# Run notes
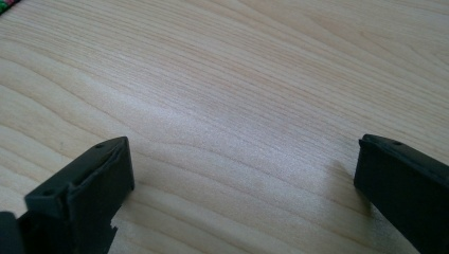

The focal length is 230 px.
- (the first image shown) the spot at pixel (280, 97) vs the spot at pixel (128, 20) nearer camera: the spot at pixel (280, 97)
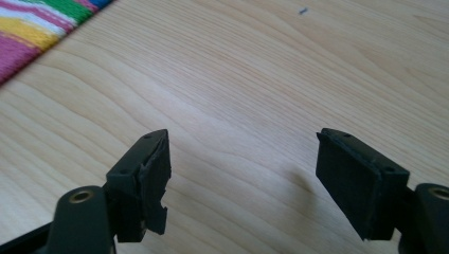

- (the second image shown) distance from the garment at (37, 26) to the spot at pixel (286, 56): 171mm
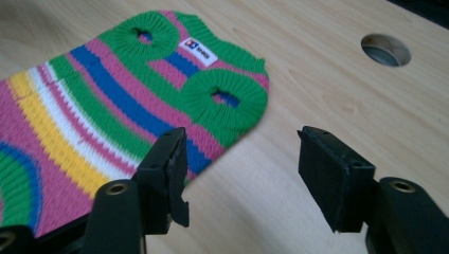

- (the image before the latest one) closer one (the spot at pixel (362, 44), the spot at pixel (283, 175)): the spot at pixel (283, 175)
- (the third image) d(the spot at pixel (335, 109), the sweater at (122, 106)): 176mm
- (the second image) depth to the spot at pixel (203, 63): 148mm
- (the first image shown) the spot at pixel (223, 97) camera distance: 116mm
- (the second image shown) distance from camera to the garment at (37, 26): 157mm
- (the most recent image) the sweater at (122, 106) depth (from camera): 180mm
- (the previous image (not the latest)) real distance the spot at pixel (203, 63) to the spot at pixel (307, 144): 80mm
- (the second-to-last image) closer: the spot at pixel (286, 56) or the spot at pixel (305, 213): the spot at pixel (305, 213)
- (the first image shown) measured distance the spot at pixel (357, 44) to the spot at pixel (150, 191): 135mm
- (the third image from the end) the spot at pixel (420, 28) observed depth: 137mm
